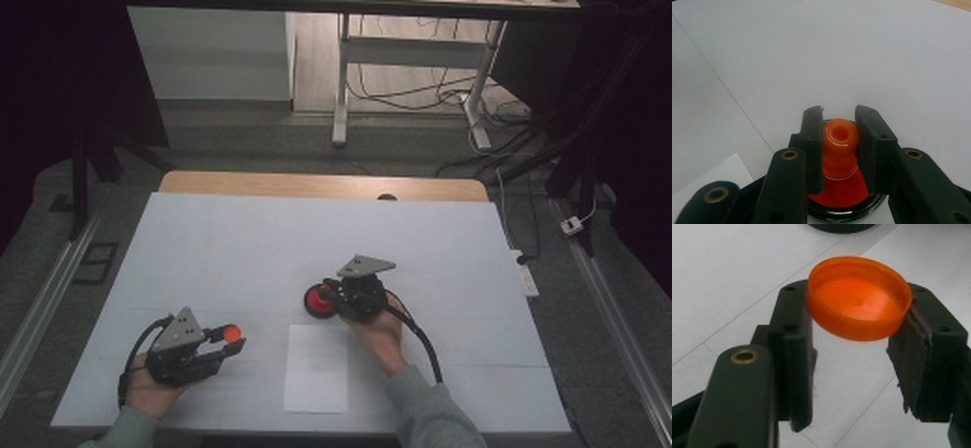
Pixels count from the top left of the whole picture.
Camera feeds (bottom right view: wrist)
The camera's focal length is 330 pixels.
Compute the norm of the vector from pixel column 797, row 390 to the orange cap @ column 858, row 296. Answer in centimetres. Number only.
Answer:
3.9
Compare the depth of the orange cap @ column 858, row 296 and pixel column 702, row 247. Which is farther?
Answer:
pixel column 702, row 247
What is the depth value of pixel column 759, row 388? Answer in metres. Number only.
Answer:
0.068
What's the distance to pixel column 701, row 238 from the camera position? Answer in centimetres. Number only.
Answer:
23.5
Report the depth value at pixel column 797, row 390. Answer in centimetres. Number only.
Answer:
8.6
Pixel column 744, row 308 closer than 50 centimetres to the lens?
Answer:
Yes.
